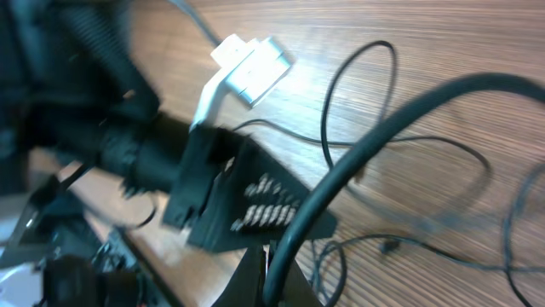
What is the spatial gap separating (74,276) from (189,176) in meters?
0.308

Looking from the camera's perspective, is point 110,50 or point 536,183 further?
point 536,183

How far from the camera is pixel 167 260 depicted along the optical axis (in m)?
0.448

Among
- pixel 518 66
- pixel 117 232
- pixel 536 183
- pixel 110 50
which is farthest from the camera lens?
pixel 117 232

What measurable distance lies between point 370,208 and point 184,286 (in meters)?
0.301

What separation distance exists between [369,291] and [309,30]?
349mm

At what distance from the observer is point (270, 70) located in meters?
0.180

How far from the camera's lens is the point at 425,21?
12.50 inches

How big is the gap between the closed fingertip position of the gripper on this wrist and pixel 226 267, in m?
0.317

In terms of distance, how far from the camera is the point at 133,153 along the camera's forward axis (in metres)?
0.173

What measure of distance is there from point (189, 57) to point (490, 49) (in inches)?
19.28

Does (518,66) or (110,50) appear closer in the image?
(110,50)

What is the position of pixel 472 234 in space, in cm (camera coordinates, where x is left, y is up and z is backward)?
(-18.2, -7.3, -24.6)

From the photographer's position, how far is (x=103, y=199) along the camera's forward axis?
0.605m

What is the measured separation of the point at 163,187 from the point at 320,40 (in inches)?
12.37

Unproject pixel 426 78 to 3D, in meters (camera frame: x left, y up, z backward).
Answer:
(-0.171, 0.082, -0.301)

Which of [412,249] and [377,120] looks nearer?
[412,249]

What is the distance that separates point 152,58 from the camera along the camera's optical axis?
64.7 centimetres

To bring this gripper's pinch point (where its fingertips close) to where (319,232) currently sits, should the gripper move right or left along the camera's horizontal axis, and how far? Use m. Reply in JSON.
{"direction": "right", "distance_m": 0.031}

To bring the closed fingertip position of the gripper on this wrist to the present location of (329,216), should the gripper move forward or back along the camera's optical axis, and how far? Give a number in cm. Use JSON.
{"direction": "forward", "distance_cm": 7.3}

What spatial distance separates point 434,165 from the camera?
0.275 meters

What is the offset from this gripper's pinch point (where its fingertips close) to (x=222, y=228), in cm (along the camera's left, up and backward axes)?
(2.5, -0.6, -5.5)

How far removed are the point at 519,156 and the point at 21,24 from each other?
1.188ft

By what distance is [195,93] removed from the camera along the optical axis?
520 millimetres

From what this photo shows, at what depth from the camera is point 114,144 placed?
173 millimetres

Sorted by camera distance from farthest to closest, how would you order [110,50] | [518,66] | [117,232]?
[117,232], [518,66], [110,50]

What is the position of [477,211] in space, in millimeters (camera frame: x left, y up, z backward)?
(-188, -54, -247)
